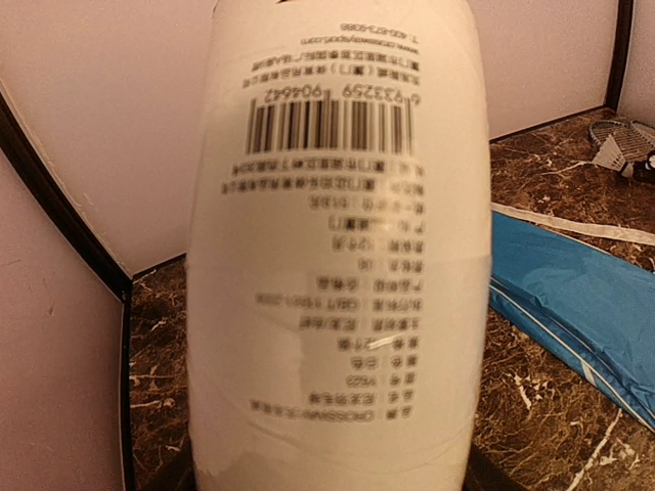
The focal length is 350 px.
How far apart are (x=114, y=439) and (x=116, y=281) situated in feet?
0.90

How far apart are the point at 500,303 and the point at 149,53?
1.698 ft

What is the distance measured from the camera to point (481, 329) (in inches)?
2.35

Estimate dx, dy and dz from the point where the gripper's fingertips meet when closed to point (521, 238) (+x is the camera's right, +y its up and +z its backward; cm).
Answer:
(24.4, 6.4, -28.5)

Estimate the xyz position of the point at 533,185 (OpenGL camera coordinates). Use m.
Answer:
(0.343, 0.097, -0.483)

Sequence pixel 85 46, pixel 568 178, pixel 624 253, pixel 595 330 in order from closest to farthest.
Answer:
pixel 595 330 < pixel 85 46 < pixel 624 253 < pixel 568 178

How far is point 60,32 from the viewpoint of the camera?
0.30m

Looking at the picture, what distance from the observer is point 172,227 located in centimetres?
53.8

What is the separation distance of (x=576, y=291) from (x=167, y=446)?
1.321 ft

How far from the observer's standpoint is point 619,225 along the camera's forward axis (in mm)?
387

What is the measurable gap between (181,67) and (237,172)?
440mm

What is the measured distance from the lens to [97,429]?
341 millimetres

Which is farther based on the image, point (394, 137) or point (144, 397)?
point (144, 397)

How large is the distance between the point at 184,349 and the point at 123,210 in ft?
0.79

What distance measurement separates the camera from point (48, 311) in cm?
34.9

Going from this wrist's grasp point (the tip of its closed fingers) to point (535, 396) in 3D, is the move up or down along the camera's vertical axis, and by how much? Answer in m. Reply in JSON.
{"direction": "down", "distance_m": 0.094}

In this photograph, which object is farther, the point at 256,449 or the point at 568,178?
the point at 568,178

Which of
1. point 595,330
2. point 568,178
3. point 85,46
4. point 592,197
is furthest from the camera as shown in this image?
point 568,178

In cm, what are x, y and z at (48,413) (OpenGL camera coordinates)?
(-29.2, -18.1, -27.1)

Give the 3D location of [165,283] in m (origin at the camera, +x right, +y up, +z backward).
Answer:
(-0.237, -0.057, -0.507)

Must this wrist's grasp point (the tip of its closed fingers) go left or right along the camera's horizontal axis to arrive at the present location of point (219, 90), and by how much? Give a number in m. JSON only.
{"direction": "left", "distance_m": 0.019}

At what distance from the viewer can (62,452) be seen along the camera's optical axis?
0.26 metres

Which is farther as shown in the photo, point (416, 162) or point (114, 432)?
point (114, 432)

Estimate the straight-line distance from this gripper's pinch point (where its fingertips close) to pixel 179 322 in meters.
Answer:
0.41

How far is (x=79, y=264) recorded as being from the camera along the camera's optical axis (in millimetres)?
462

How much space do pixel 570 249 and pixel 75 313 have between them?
663mm

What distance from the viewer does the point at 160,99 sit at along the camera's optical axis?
0.41m
